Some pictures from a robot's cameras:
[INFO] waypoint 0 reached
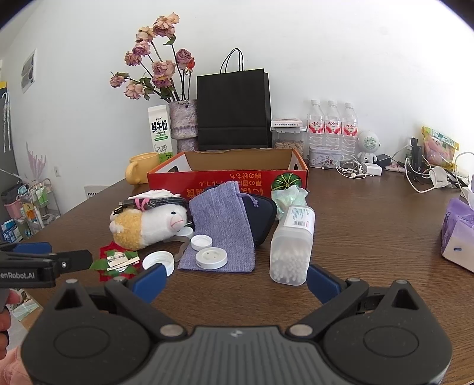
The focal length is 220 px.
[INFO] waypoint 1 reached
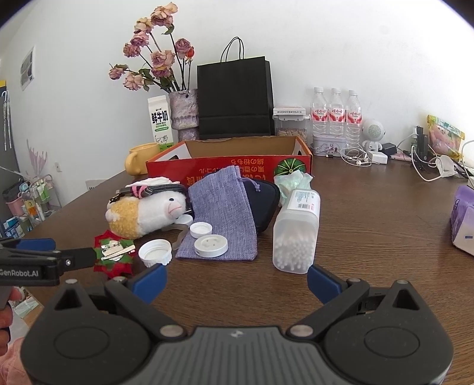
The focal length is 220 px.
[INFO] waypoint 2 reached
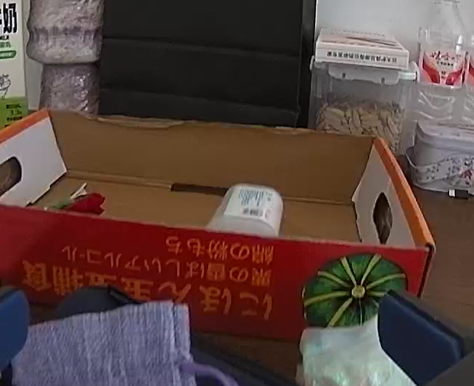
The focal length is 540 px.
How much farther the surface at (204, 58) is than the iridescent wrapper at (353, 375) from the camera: 0.41m.
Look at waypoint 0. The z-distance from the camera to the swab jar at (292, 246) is 0.22m.
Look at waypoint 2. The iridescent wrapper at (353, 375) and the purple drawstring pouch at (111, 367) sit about 0.10m from each other.
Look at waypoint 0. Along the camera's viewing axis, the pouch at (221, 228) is 0.32m out.
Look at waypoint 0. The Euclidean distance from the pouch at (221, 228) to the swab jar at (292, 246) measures 0.13m.
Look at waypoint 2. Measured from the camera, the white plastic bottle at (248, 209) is 0.33m away.
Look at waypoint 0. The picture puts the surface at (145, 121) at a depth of 0.93m.
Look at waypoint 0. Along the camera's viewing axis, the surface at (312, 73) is 0.65m out.
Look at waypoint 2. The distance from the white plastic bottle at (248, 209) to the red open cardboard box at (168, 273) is 0.06m.
